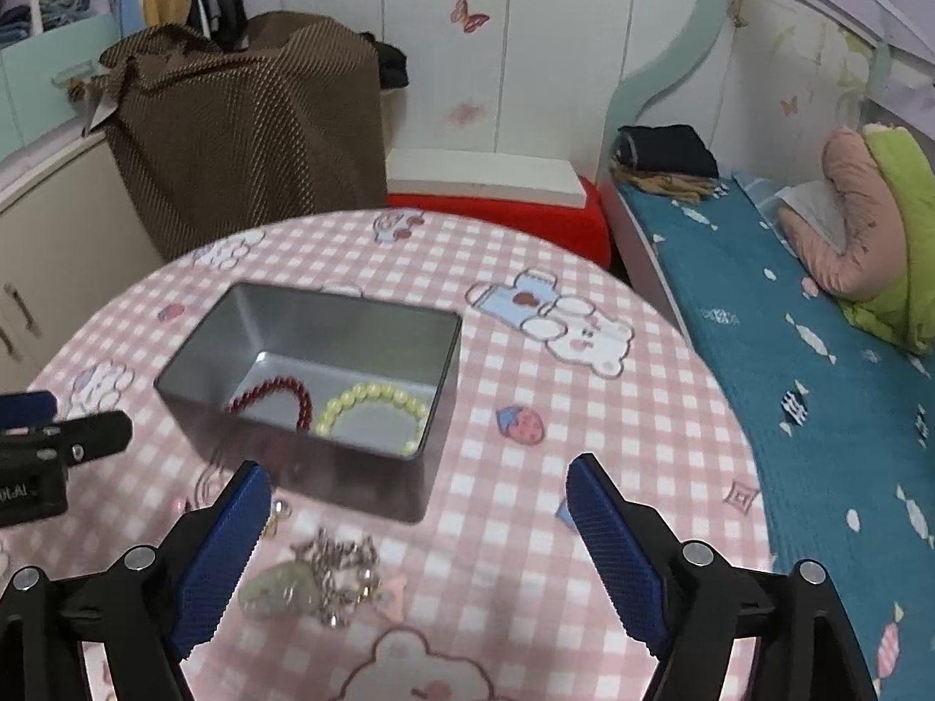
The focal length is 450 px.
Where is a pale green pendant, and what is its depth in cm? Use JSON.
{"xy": [276, 592], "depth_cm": 19.1}
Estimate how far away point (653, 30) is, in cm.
100.9
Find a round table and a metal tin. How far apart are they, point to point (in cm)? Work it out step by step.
Round table: at (637, 450), depth ~ 24.8 cm
Metal tin: at (306, 379), depth ~ 29.4 cm
Gap across the image ~ 21.6 cm
Depth gap = 29.4 - 24.8 = 4.6 cm
Total distance = sqrt(gap across the image**2 + depth gap**2) = sqrt(21.6**2 + 4.6**2) = 22.1 cm
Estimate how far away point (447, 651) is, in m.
0.173
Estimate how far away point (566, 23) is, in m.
1.074
